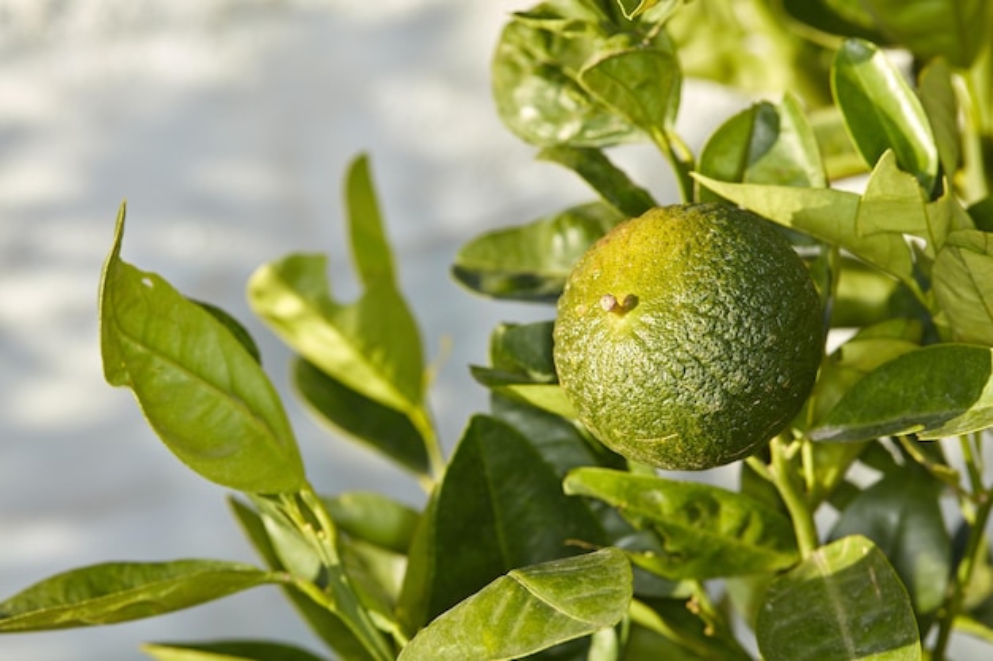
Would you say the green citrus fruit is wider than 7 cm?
no
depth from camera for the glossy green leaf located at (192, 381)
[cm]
42.9 cm
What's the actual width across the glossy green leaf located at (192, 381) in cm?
2.7 cm
